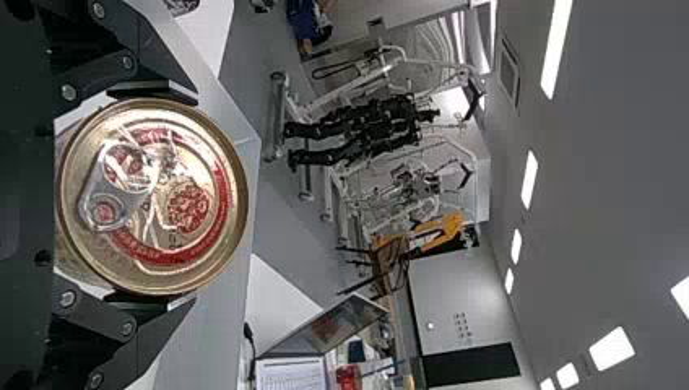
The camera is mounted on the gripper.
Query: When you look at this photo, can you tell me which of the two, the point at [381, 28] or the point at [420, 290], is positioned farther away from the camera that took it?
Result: The point at [420, 290].
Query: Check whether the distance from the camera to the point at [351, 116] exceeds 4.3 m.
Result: No.
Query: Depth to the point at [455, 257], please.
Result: About 7.51 m.
